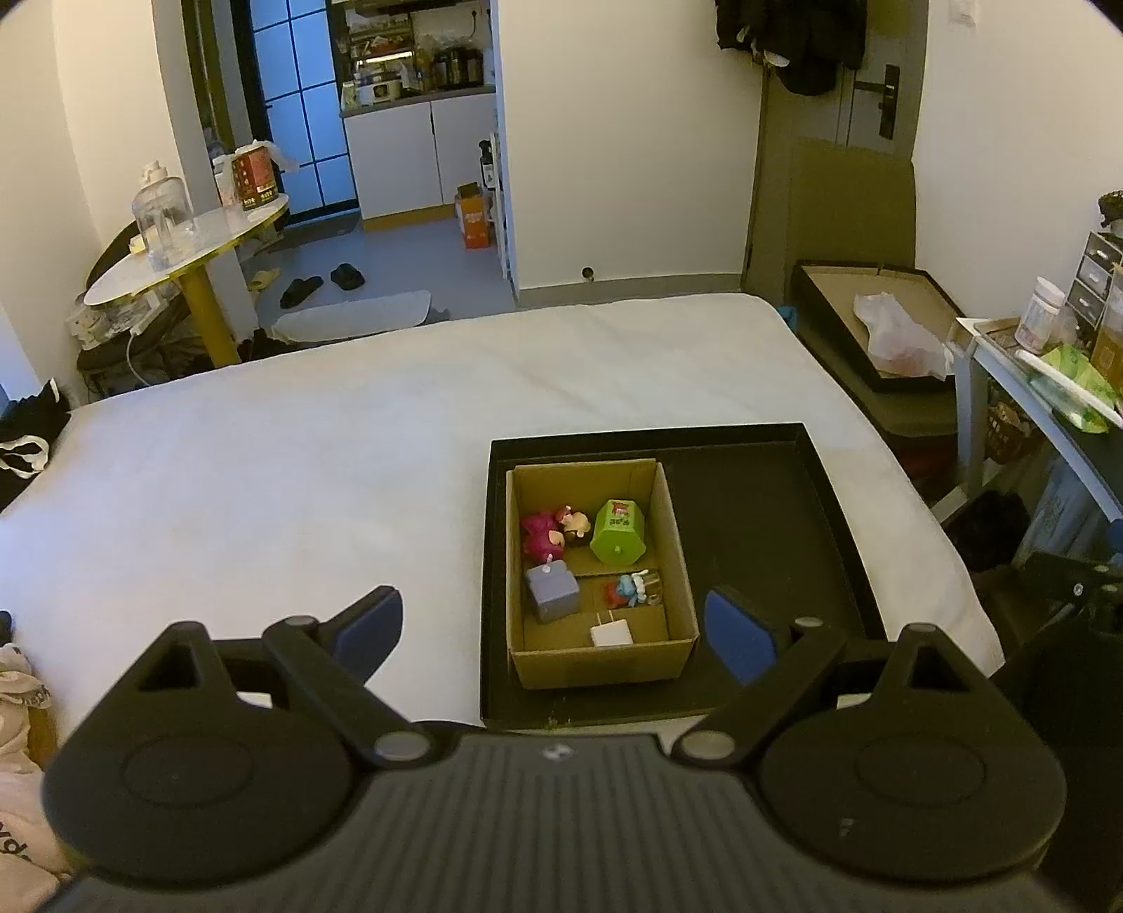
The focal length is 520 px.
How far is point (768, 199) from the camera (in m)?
1.582
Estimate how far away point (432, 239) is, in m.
2.437
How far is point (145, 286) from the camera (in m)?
0.710
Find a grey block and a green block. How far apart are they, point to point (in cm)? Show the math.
Grey block: pixel (552, 581), depth ≈ 47.8 cm
Green block: pixel (618, 534), depth ≈ 50.4 cm
Gap across the image ≈ 7.7 cm
Depth gap = 50.4 - 47.8 = 2.6 cm
Distance = sqrt(gap across the image^2 + depth gap^2) = sqrt(7.7^2 + 2.6^2) = 8.1 cm
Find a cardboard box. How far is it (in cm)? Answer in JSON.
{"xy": [555, 654], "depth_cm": 38.0}
